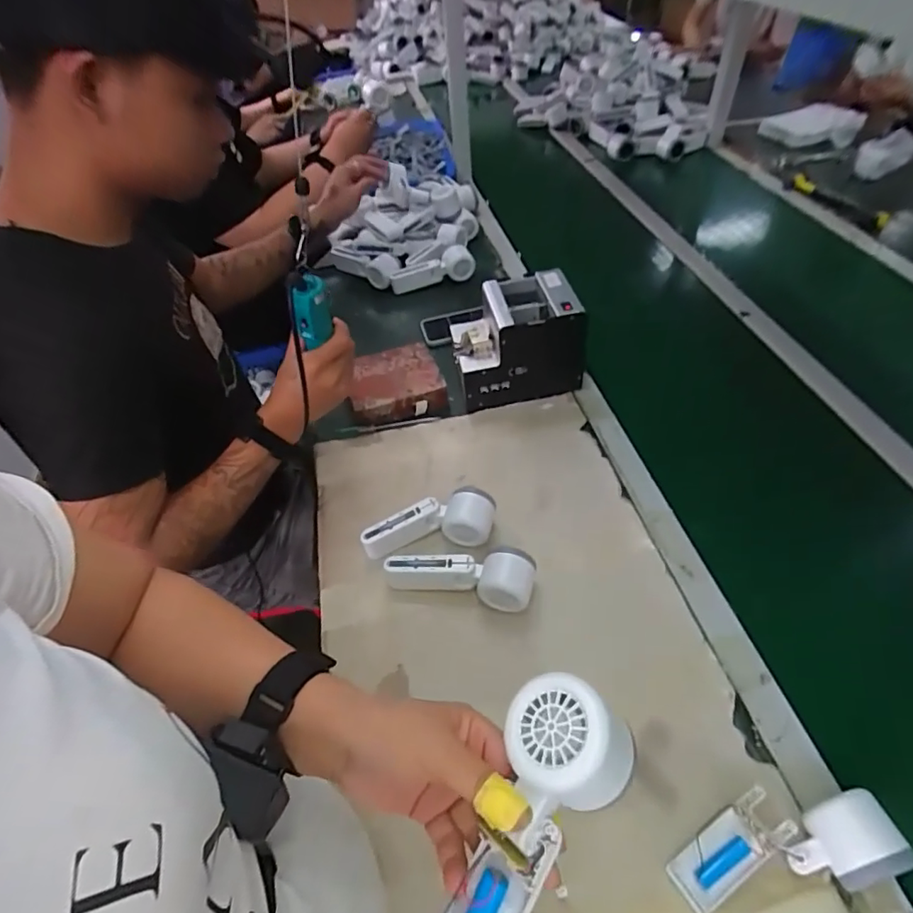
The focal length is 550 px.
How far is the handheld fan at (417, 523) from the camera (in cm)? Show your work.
Edge pixels: (363, 531), (495, 514)
Real size ≈ 16.5 cm
Size in pixels = √((495 - 363)² + (531 - 514)²) = 133 px
Depth = focal length · real size / size in pixels = 550 · 16.5 / 133 = 68.2 cm
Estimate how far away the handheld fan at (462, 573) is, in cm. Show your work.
Edge pixels: (383, 564), (535, 583)
Real size ≈ 17.6 cm
Size in pixels = √((535 - 383)² + (583 - 564)²) = 153 px
Depth = focal length · real size / size in pixels = 550 · 17.6 / 153 = 63.3 cm
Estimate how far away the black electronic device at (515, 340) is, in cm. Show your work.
Edge pixels: (426, 344), (586, 311)
Real size ≈ 24.7 cm
Size in pixels = √((586 - 426)² + (344 - 311)²) = 163 px
Depth = focal length · real size / size in pixels = 550 · 24.7 / 163 = 83.3 cm
